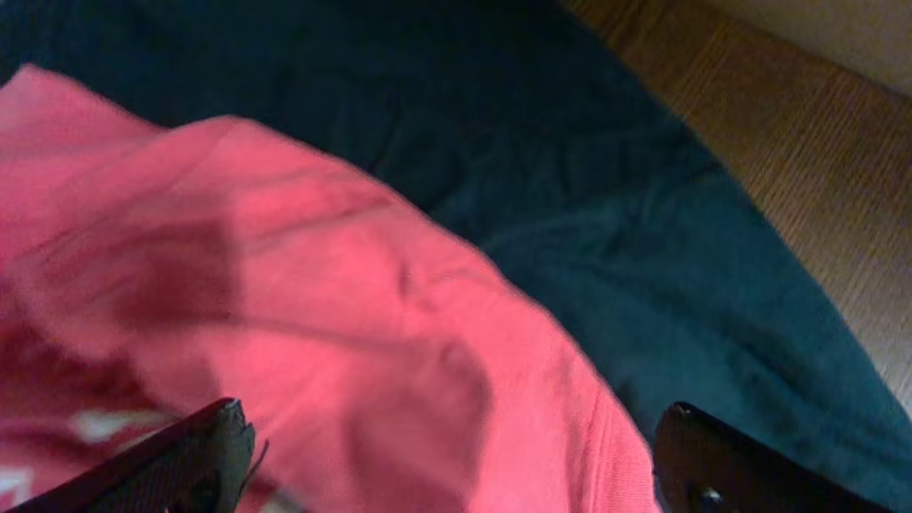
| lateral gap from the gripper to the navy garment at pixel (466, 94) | right by 0.6 centimetres |
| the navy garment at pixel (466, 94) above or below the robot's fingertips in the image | above |
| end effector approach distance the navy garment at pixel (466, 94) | 14.1 centimetres |
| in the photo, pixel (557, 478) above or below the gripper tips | below |
